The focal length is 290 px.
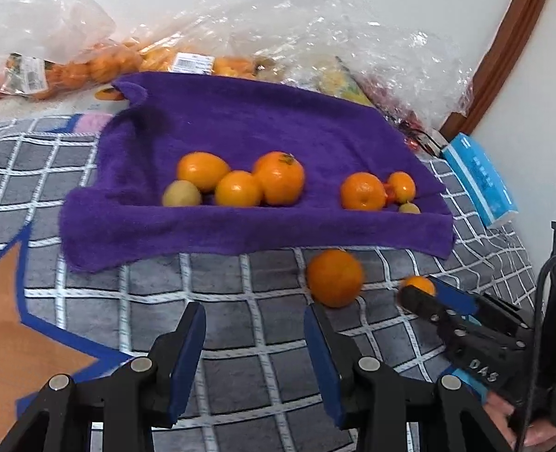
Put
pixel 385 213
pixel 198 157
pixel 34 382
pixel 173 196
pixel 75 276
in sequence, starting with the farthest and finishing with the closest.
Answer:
pixel 385 213 > pixel 198 157 > pixel 173 196 > pixel 75 276 > pixel 34 382

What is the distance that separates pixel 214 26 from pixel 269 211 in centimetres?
29.7

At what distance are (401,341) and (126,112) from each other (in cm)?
28.8

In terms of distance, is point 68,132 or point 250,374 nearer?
point 250,374

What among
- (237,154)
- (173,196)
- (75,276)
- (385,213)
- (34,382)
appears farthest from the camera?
(237,154)

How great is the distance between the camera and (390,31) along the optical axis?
1.016 feet

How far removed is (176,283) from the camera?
16.9 centimetres

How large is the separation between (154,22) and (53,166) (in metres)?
0.255

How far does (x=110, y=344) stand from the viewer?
12.8 cm

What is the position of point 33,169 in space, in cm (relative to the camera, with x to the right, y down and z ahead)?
(-21.4, -5.4, 17.9)

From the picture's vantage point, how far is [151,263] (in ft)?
0.564

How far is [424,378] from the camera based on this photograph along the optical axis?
18.3cm

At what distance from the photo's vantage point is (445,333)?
0.161 metres

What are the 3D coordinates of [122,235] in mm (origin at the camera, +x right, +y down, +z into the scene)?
(-93, 5, 154)

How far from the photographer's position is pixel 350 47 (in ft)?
1.179

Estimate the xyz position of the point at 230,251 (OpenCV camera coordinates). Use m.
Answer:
(-0.033, 0.018, 0.195)

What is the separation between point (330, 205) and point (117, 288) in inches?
7.59

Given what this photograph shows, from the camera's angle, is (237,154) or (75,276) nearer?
(75,276)

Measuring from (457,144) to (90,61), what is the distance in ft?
1.867

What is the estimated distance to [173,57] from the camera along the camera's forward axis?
1.031 ft

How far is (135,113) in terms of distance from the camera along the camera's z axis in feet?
0.665

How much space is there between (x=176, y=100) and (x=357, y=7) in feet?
1.154

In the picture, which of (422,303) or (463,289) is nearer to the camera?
(422,303)
